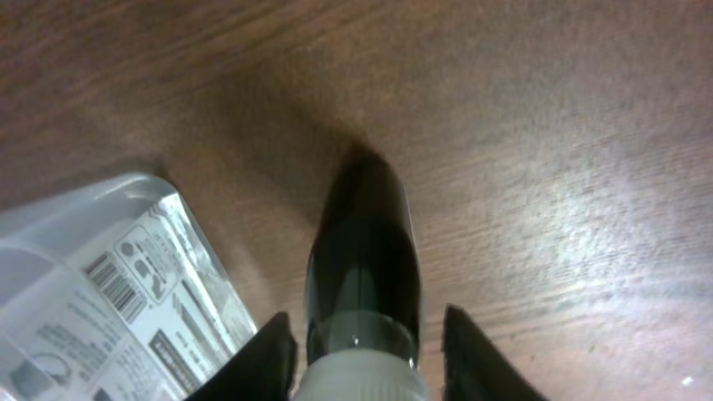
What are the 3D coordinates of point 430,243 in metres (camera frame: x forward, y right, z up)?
(0.169, 0.036, -0.021)

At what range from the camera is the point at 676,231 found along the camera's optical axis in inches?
6.27

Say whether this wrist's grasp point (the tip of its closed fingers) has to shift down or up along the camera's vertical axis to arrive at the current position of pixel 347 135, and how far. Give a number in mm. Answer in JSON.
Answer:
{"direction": "up", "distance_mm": 61}

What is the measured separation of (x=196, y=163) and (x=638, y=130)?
182 mm

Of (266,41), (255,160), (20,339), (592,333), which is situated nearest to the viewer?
(20,339)

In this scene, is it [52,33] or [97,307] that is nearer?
[97,307]

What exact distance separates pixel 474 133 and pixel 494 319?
3.97 inches

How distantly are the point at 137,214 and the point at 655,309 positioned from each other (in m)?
0.240

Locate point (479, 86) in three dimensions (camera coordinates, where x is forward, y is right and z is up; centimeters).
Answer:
(13.8, 4.8, 4.3)

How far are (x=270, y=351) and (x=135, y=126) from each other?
125 millimetres

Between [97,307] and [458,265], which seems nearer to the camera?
[97,307]

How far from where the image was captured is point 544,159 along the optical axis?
149 millimetres

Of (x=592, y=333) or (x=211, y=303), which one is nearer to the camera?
(x=211, y=303)

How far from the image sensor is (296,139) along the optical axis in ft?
0.494

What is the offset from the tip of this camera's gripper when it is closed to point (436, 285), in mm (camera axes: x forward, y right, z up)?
(84, 41, -8)

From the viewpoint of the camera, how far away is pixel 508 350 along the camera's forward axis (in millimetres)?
195

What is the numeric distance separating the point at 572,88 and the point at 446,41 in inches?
2.03

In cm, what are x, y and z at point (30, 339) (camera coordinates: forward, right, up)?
(9.0, -8.1, -3.5)

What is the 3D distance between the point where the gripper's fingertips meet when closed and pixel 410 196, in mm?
78

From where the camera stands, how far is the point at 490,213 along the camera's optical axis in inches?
6.31

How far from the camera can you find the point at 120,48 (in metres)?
0.138

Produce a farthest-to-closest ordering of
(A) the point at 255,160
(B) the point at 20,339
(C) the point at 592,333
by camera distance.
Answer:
(C) the point at 592,333
(A) the point at 255,160
(B) the point at 20,339

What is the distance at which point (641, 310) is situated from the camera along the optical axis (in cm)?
17.9

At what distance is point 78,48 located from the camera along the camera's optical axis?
0.457ft

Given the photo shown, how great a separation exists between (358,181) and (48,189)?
0.147m

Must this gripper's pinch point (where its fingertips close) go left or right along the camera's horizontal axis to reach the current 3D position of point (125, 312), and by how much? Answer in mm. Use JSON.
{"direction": "left", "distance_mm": 72}

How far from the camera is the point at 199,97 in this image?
0.476 ft
